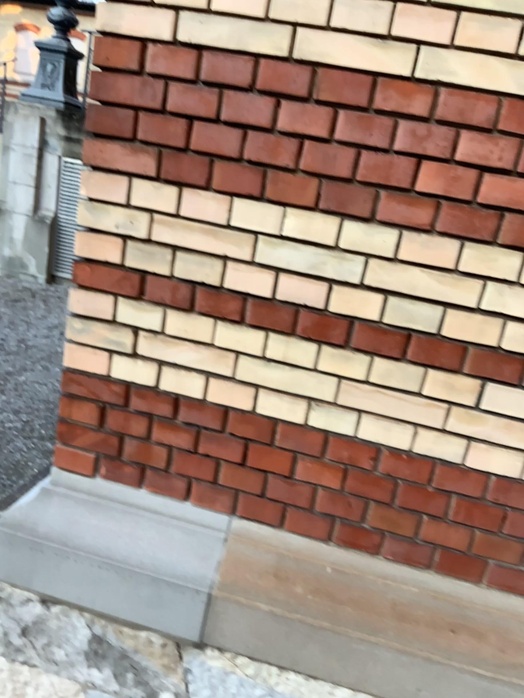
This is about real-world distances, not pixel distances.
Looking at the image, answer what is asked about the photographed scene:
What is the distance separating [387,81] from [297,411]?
2.43 feet

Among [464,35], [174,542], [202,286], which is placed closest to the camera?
[464,35]

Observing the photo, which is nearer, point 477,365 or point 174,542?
point 477,365

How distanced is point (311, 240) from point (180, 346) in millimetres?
404

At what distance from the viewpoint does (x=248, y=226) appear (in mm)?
1306

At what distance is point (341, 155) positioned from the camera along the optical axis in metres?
1.23

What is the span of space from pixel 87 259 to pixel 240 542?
0.80 meters

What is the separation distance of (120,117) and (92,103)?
0.07m

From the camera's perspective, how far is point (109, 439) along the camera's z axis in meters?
1.52

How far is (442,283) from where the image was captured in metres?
1.25

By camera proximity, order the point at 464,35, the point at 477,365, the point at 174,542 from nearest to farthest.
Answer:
the point at 464,35 < the point at 477,365 < the point at 174,542

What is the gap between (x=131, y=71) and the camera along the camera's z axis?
1.28m

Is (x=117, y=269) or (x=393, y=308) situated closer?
(x=393, y=308)

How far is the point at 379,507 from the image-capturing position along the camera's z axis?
4.60 feet

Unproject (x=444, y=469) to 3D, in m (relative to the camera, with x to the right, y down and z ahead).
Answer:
(0.42, 0.29, 1.35)

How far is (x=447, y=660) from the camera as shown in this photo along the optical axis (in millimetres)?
1355

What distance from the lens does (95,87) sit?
1.30 meters

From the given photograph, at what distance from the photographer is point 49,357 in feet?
15.8

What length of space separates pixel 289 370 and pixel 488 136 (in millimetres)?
647

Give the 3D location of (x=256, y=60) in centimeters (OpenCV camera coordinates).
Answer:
(-1, -59, 122)

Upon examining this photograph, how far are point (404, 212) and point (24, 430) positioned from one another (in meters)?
3.09

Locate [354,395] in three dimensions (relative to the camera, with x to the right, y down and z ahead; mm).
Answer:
(216, 125, 1349)

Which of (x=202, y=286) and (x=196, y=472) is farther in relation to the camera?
(x=196, y=472)
